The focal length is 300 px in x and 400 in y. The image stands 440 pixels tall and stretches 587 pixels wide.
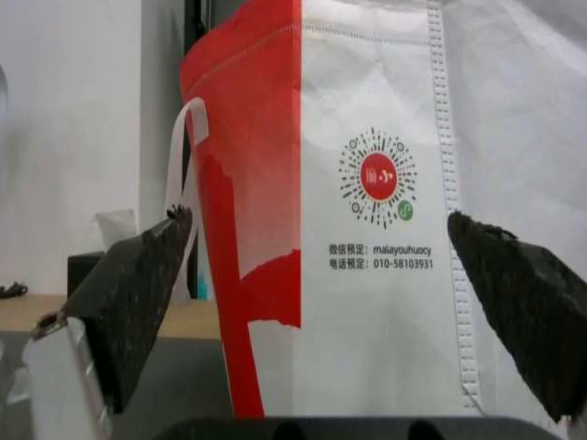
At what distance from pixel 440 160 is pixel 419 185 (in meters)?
0.019

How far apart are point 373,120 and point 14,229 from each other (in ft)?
3.561

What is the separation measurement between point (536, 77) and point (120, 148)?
3.026 feet

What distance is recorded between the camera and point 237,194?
20.6 centimetres

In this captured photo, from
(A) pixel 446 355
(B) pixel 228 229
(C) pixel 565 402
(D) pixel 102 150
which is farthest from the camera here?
(D) pixel 102 150

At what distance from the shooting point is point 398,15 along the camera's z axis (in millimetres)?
200

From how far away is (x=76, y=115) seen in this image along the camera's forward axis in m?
0.856

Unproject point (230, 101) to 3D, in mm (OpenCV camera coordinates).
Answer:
(-44, -63, 214)

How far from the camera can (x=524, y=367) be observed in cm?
8.7

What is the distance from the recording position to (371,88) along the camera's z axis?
19.1 centimetres

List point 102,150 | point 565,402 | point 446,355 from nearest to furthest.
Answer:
point 565,402
point 446,355
point 102,150

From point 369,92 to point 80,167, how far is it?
93.0 centimetres

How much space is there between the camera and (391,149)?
0.184 meters

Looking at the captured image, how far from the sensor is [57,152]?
0.859 metres

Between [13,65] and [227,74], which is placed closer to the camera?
[227,74]

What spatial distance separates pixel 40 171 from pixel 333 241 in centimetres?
101.8

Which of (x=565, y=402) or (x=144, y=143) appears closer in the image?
(x=565, y=402)

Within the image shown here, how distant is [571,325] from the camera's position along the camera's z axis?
0.238 ft

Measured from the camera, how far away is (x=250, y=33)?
8.11 inches

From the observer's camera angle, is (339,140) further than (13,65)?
No

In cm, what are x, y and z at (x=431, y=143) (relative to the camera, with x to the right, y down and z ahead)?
(8.5, -3.6, 18.7)

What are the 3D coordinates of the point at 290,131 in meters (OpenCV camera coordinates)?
(-0.002, -0.041, 0.186)

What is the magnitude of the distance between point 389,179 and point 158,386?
15.18 inches
